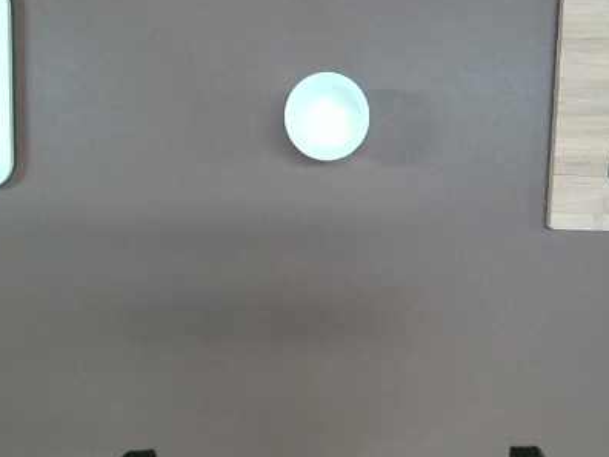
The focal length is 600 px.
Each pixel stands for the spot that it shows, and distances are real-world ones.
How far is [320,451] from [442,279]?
9.42 inches

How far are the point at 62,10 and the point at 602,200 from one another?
58.2 cm

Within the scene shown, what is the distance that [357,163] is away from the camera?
0.614 m

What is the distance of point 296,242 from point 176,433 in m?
0.262

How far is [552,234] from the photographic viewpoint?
59.1 cm

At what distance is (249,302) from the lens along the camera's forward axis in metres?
0.653

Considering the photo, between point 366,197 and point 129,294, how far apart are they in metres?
0.281

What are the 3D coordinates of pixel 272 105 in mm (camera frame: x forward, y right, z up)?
(620, -31, 126)

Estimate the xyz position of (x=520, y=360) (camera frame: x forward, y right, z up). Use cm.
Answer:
(61.5, 23.2, -14.2)

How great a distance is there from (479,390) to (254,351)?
249 millimetres

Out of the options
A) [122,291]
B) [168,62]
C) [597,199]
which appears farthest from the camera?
[122,291]

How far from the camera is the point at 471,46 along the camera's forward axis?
1.902ft

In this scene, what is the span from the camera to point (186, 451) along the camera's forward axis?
2.265ft

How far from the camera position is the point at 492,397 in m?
0.625

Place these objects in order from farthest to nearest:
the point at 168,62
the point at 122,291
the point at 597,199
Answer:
the point at 122,291
the point at 168,62
the point at 597,199

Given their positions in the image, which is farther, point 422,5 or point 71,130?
point 71,130

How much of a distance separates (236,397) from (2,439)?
0.284 m

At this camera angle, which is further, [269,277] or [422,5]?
[269,277]

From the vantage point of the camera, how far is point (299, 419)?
663 mm

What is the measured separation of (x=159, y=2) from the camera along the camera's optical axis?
62.3 centimetres

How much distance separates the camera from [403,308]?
627 millimetres

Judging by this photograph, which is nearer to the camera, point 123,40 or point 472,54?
point 472,54

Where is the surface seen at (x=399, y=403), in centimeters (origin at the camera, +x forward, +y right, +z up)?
(64.3, 10.4, -19.3)
